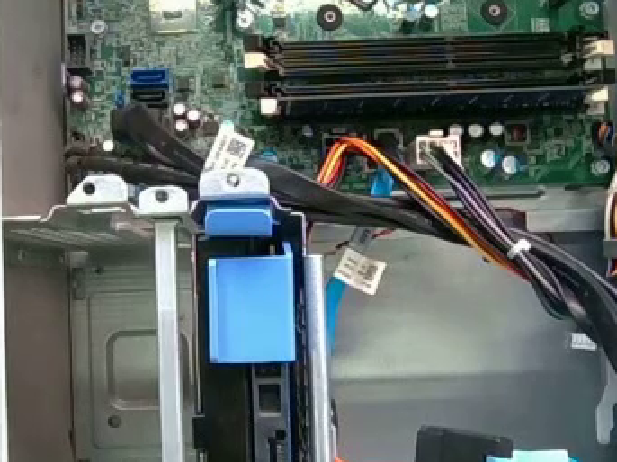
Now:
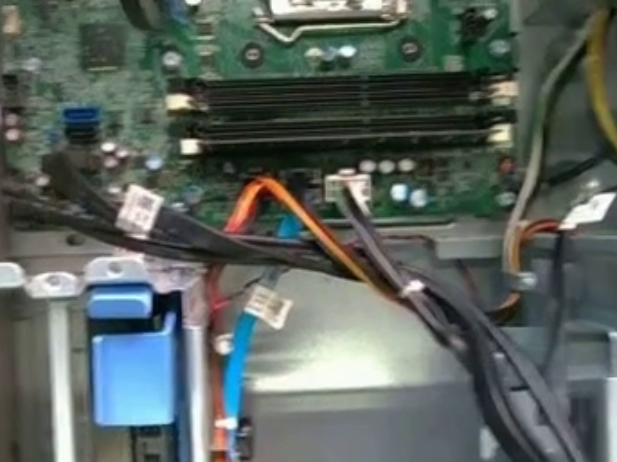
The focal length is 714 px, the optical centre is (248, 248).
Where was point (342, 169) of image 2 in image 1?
[430, 131]
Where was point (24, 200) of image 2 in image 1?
[95, 157]
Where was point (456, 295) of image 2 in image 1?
[568, 256]
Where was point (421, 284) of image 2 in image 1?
[529, 244]
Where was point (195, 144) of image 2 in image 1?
[274, 103]
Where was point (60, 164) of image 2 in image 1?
[137, 113]
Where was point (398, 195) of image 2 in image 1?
[487, 162]
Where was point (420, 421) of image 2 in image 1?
[510, 411]
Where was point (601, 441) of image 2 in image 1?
out of view
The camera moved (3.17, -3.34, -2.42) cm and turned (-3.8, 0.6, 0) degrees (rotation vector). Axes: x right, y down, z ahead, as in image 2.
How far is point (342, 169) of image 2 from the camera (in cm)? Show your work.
Match in image 1: (430, 131)
Lens distortion: small
Corrected for the turn = (430, 131) rotated by (3.8, -0.6, 0) degrees = (424, 82)
Disparity in y = 82 - 169 = -87 px
Pixels from centre = 82 - 248 = -166 px
Depth = (focal length × move down - pixels from centre × move ahead) / disparity = (714 × (-3.34) - (-166) × (-2.42)) / (-87) = (-2384.76 - 401.72) / (-87) = -2786.48 / (-87) = 32.0 cm
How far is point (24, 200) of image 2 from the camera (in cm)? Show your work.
Match in image 1: (95, 157)
Lens distortion: small
Corrected for the turn = (95, 157) rotated by (3.8, -0.6, 0) degrees = (85, 108)
Disparity in y = 108 - 200 = -92 px
Pixels from centre = 108 - 248 = -140 px
Depth = (focal length × move down - pixels from centre × move ahead) / disparity = (714 × (-3.34) - (-140) × (-2.42)) / (-92) = (-2384.76 - 338.8) / (-92) = -2723.56 / (-92) = 29.6 cm
